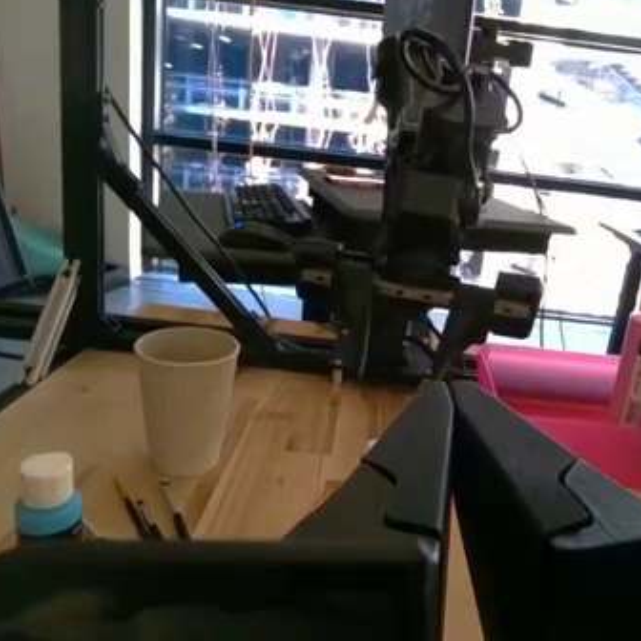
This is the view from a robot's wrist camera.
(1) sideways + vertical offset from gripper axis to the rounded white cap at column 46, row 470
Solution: Left 20.4 centimetres and down 15.1 centimetres.
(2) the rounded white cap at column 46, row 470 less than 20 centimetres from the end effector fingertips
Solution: No.
